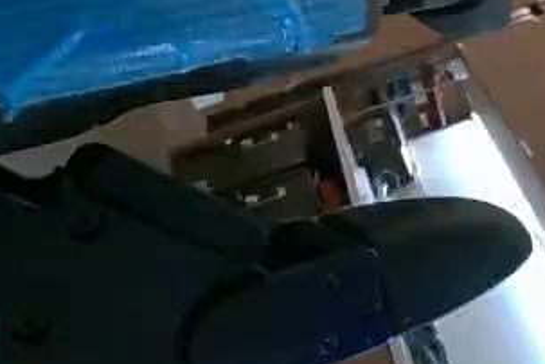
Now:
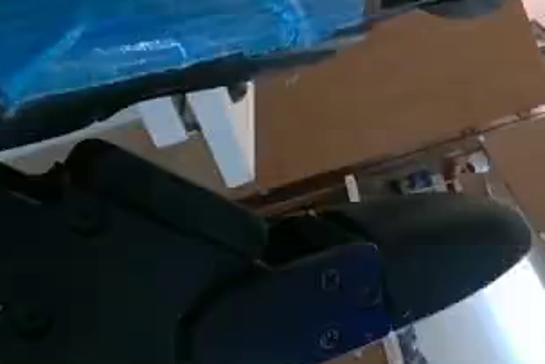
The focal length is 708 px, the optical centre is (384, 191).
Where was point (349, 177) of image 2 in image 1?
[327, 89]
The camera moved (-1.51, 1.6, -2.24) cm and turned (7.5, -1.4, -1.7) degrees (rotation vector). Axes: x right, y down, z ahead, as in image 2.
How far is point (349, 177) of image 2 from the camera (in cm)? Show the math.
Same point in image 1: (327, 89)
Lens distortion: small
Corrected for the turn = (327, 89) rotated by (-7.5, 1.4, 1.7) degrees = (347, 181)
Disparity in y = 181 - 177 = 4 px, too small to triangulate
Depth ≈ 353.8 cm
